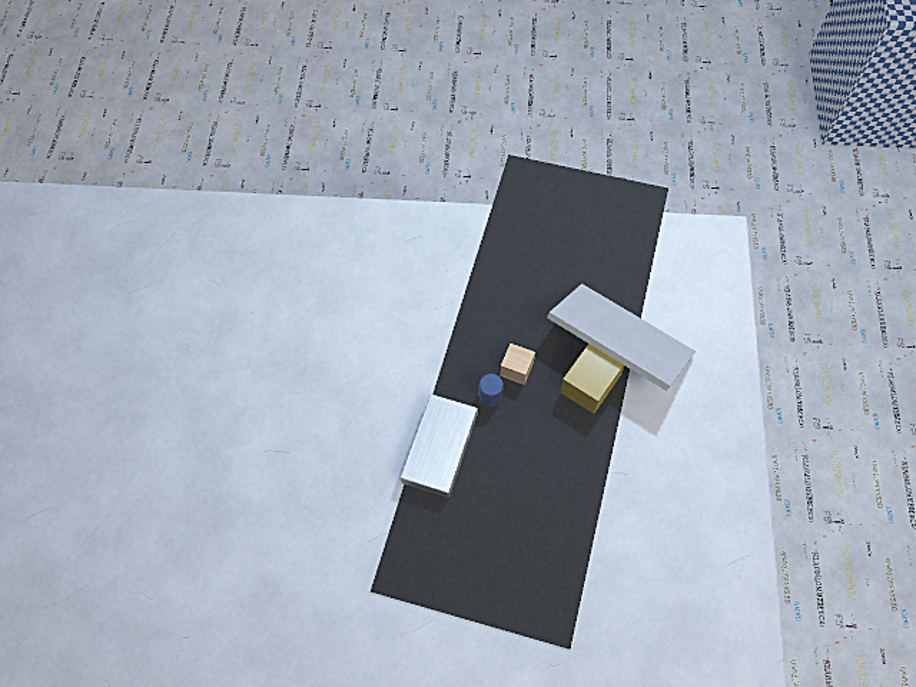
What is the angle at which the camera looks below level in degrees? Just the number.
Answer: 64
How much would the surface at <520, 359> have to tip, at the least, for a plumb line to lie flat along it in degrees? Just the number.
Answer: 89
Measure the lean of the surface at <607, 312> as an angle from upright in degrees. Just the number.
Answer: 60
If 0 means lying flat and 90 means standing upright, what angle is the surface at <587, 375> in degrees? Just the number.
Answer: 0
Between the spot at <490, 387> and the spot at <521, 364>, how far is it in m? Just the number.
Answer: 0.046
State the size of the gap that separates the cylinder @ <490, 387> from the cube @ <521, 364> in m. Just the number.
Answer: 0.014
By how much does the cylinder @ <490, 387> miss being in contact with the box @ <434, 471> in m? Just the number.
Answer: 0.013
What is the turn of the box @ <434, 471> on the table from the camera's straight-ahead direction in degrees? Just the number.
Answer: 21
